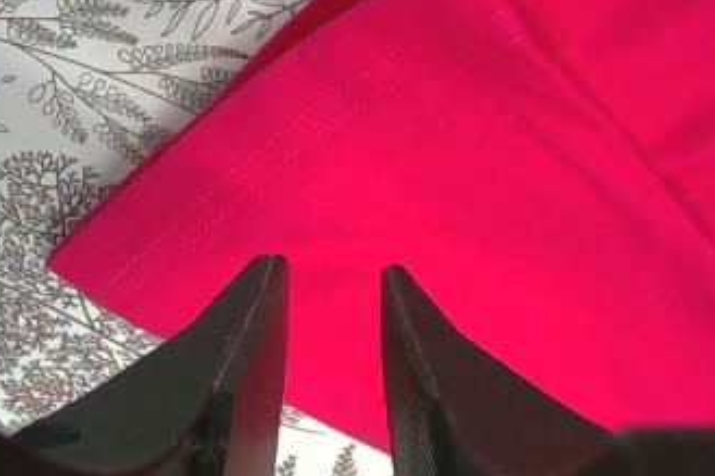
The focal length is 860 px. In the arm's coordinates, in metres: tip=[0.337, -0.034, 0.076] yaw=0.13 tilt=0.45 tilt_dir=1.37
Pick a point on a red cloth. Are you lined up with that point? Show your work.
Red cloth: at (683, 90)
Spot straight below the gripper: (295, 159)
Gap right in the image ≈ 0.091 m
Gap up in the image ≈ 0.013 m
Image right, in the arm's axes = (cos(yaw), sin(yaw)) = (cos(0.13), sin(0.13)) = (0.992, 0.130)
Image up, in the arm's axes = (-sin(yaw), cos(yaw)) = (-0.130, 0.992)
Move = gap right × image right + gap up × image up = 0.091 × (0.992, 0.130) + 0.013 × (-0.130, 0.992) = (0.089, 0.025) m
Target = tip + move = (0.337, -0.034) + (0.089, 0.025) = (0.426, -0.009) m
Distance to move = √(0.089² + 0.025²) = 0.092 m
Lined up (within 0.02 m)? 0.092 ≥ 0.02, so no
